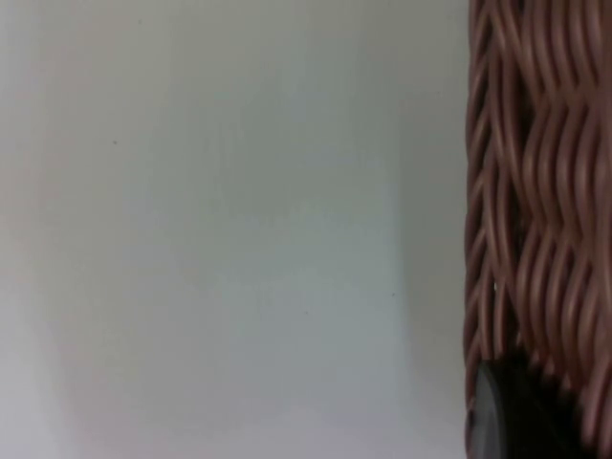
nearer the camera, pixel (218,76) or pixel (432,365): pixel (218,76)
camera depth of pixel (141,429): 22.5 centimetres
real distance pixel (432,365) to pixel (66,59): 20.1 centimetres
pixel (298,204) depth (from camera): 23.9 centimetres
Distance (pixel (298,204), pixel (141,429)): 10.6 centimetres
pixel (98,376) camera distance: 21.6 centimetres
pixel (308,231) observed depth: 24.2 centimetres
